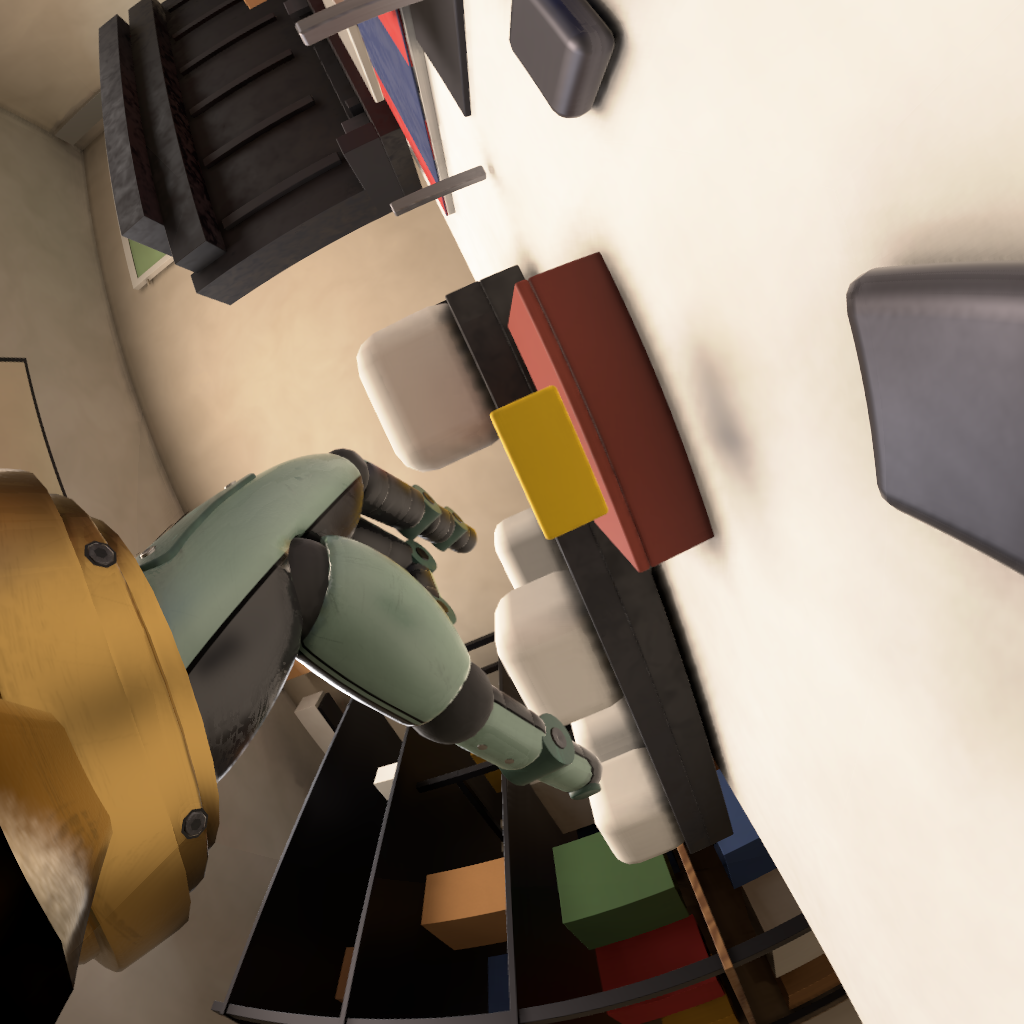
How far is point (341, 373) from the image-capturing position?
2594mm

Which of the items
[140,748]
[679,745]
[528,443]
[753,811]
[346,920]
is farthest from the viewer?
[346,920]

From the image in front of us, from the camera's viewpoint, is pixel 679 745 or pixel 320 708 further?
pixel 320 708

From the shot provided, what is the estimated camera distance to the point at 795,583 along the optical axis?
18.3 centimetres

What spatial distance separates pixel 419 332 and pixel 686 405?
293mm

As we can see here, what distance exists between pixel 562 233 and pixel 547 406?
16.4cm

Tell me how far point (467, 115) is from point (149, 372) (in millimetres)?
3347

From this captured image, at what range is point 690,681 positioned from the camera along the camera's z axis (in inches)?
22.24

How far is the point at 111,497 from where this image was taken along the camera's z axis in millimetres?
2076

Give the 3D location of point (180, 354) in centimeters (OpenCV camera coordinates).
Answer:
(-218.7, -103.9, 250.1)

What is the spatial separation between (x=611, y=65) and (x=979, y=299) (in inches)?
5.89

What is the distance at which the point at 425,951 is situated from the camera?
110.3 cm

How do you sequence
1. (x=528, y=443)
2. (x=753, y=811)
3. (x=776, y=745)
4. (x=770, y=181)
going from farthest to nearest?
(x=753, y=811) > (x=776, y=745) > (x=528, y=443) > (x=770, y=181)

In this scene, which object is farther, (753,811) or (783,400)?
(753,811)

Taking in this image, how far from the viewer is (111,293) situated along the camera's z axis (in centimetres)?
235.4

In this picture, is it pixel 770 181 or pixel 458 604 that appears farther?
pixel 458 604

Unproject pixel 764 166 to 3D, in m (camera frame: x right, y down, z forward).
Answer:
(0.065, -0.089, 0.088)

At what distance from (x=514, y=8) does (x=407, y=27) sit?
30.5 cm

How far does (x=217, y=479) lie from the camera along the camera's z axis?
2687mm

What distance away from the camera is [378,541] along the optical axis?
0.449 feet

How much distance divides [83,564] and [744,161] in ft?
0.515

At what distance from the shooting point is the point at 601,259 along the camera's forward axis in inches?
9.23

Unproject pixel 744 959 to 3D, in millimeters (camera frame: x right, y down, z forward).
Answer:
(462, 889, 565)
